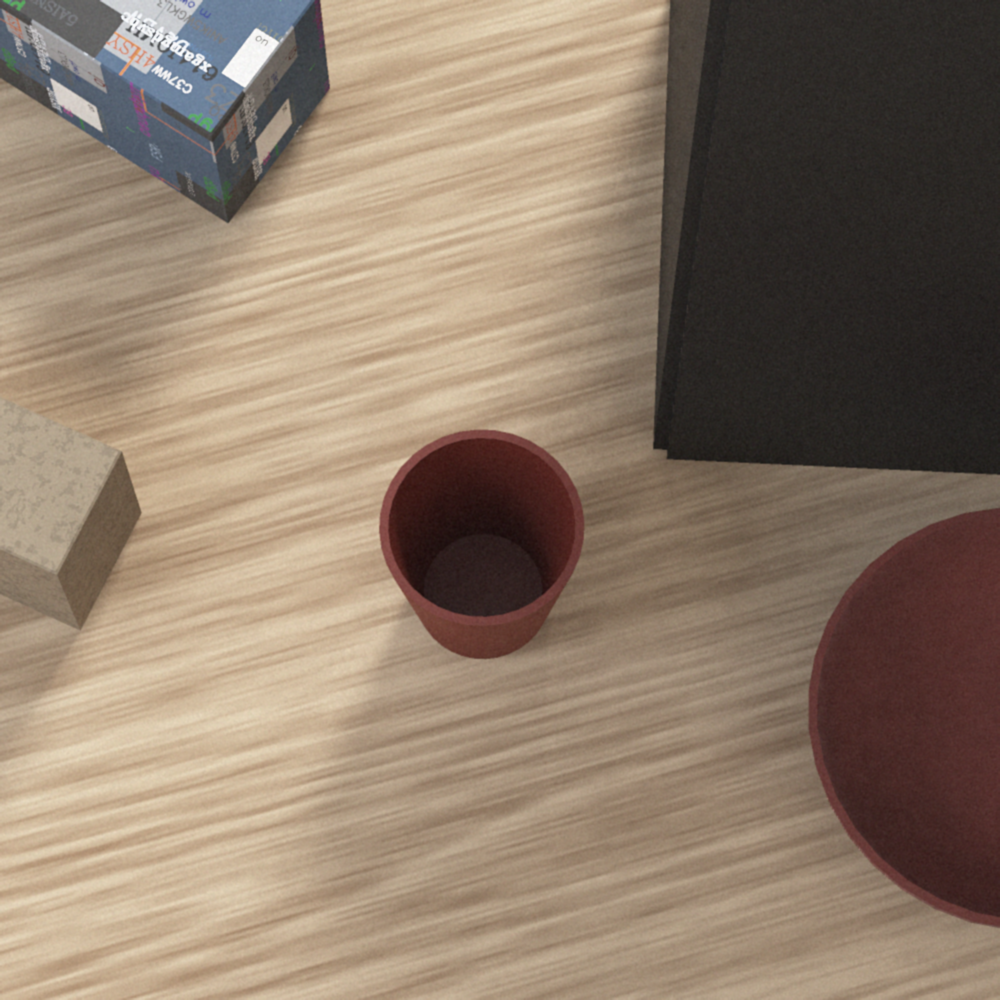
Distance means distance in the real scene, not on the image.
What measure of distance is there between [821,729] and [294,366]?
231 mm

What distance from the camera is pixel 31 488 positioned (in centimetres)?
117.7

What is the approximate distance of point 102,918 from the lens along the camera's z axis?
120.5 centimetres

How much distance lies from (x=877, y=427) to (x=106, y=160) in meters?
0.298

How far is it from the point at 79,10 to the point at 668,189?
0.689 ft

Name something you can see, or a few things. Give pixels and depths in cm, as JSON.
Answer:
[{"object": "cup", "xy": [481, 539], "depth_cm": 124.1}]

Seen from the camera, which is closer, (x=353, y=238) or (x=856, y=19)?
(x=856, y=19)

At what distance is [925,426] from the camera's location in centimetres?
120.6

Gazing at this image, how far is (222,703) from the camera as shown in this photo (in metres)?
1.227

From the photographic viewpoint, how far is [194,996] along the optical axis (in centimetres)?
119.7

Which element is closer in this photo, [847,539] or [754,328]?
[754,328]

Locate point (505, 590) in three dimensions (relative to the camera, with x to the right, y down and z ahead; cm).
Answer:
(0.2, 3.1, 123.5)

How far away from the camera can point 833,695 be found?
3.940ft

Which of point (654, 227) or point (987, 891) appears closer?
point (987, 891)

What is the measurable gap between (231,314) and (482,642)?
0.165 meters

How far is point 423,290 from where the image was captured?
4.176 ft

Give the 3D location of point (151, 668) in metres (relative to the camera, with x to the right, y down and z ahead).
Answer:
(-0.120, 0.058, 1.231)

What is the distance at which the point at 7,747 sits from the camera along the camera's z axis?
4.010 feet
